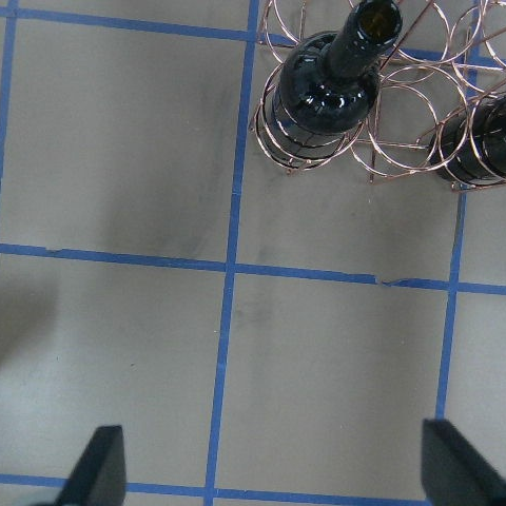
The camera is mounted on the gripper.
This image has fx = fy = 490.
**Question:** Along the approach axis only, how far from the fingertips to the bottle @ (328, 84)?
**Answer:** Around 18.7 centimetres to go.

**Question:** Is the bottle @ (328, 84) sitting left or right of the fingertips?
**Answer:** Right.

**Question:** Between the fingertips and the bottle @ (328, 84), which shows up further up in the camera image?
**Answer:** The bottle @ (328, 84) is further up in the camera image.

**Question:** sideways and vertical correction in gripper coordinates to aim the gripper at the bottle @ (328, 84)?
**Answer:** Go 5.2 centimetres right and 15.7 centimetres up.

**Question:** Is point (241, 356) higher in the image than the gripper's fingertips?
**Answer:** Yes.

